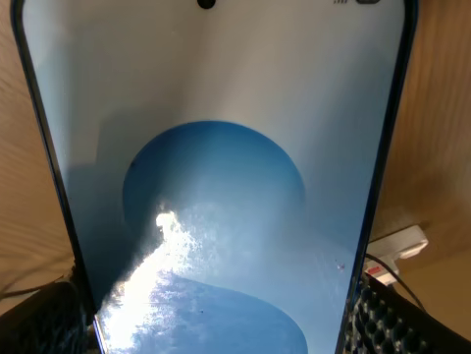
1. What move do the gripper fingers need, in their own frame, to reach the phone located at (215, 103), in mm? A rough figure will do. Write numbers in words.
Zero millimetres left, then fifty-six millimetres up, then three millimetres back
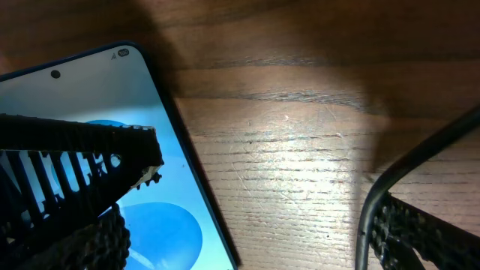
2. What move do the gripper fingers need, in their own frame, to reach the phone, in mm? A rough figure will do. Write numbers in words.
Seventy-seven millimetres left, then forty millimetres up, then fifty-five millimetres forward
